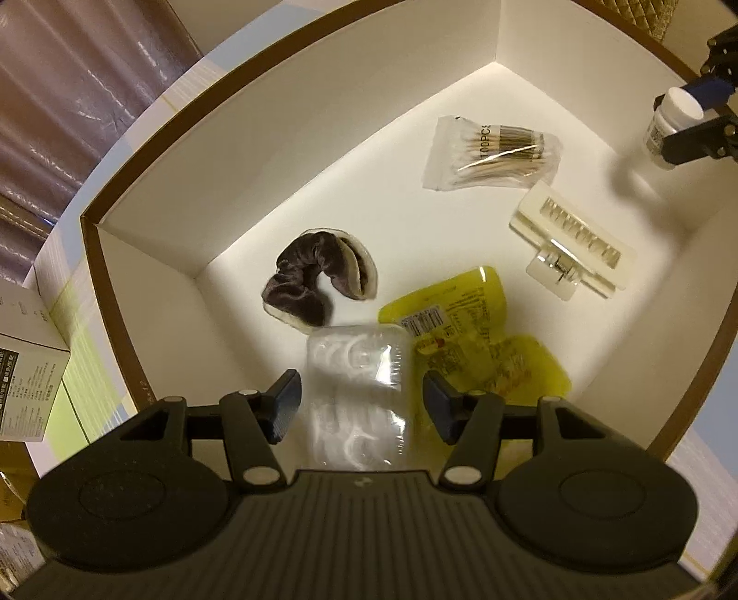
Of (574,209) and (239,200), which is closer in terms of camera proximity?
(574,209)

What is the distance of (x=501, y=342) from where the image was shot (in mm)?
187

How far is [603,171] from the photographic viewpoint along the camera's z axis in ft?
0.687

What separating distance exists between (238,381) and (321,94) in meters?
0.183

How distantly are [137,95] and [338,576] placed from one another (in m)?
1.396

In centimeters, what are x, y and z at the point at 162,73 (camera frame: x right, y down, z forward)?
(-72.4, -80.0, 89.5)

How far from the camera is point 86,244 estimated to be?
12.9cm

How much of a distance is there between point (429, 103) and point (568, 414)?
0.841 feet

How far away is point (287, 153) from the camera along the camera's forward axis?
0.688ft

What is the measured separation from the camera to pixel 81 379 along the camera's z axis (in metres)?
0.244

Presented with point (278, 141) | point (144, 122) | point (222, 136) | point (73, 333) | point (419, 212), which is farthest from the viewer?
point (144, 122)

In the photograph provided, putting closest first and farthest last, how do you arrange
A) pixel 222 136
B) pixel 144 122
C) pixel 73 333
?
pixel 222 136 < pixel 73 333 < pixel 144 122

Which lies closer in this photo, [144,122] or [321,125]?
[321,125]

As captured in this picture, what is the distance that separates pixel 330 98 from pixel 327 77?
0.057ft

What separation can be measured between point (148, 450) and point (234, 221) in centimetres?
19.3

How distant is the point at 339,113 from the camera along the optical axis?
210 millimetres

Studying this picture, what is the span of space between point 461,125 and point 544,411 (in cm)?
21.7

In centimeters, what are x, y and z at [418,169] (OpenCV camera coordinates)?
(4.0, -9.0, 23.5)

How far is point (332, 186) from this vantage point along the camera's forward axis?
24.3 cm

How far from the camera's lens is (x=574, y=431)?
0.246 feet

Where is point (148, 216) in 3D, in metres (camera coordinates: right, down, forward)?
(-0.126, -0.046, 0.171)

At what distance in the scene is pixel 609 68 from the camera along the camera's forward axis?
159mm
